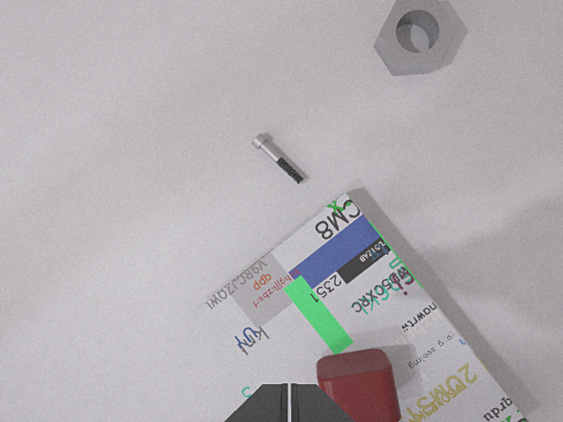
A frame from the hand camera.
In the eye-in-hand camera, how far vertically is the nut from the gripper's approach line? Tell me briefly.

Approximately 17.5 centimetres up.

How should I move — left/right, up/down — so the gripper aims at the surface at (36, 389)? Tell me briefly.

About 16.9 centimetres left and 5.9 centimetres down.

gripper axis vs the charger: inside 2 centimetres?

Nope

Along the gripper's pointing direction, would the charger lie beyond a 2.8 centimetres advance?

Yep

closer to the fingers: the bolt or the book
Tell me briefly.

closer: the book

